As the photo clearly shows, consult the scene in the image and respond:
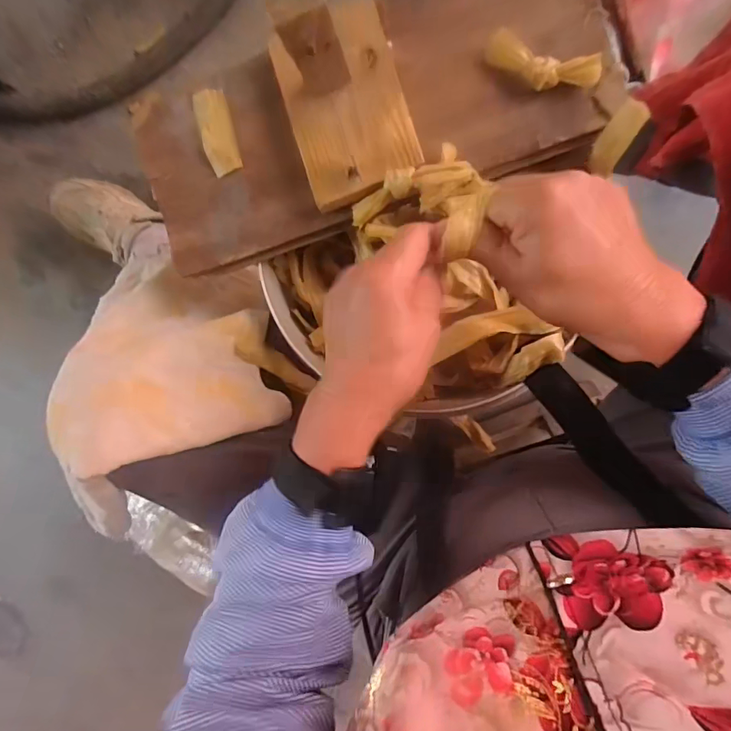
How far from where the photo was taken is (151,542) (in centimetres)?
50.2

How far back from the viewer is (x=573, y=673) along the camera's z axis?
0.192 m

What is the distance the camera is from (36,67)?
2.707 ft

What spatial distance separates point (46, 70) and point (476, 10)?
2.835ft

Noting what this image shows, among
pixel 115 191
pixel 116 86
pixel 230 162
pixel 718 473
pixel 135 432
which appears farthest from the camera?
pixel 116 86

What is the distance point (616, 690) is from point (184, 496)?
32.0 cm

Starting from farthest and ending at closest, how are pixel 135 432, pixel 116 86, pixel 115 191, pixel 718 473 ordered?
pixel 116 86
pixel 115 191
pixel 135 432
pixel 718 473

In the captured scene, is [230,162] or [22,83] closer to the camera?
[230,162]

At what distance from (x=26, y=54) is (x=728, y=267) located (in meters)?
1.094

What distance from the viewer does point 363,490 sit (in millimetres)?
289

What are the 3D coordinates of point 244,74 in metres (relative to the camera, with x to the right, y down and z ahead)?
(-0.107, -0.258, 0.402)

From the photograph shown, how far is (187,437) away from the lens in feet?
1.180

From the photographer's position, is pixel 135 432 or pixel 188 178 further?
pixel 188 178

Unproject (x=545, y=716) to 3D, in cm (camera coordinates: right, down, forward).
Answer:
(7.3, 14.3, 18.5)

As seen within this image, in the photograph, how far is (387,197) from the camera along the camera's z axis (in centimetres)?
35.7

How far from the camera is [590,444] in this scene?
33.0cm

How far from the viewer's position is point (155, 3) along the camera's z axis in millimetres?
859

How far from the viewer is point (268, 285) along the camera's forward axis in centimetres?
42.4

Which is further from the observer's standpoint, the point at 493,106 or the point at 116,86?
the point at 116,86

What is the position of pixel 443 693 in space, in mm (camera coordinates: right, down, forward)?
(35, 145, 201)

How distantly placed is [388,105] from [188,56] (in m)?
0.625

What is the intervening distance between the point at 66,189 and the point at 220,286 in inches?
14.13

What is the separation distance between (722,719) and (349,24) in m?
0.456
